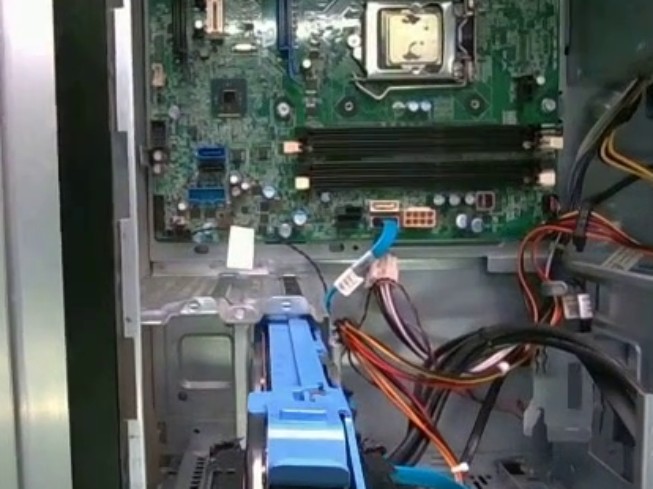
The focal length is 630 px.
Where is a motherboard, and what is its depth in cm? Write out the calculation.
Location: (354, 7)
Edge pixels: (149, 48), (560, 48)
Size in pixels = 560 - 149 = 411 px
Actual size: about 24.5 cm
Depth = focal length * actual size / size in pixels = 630 * 24.5 / 411 = 37.6 cm
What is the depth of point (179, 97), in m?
0.38
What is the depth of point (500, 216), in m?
0.38
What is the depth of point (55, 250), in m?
0.40
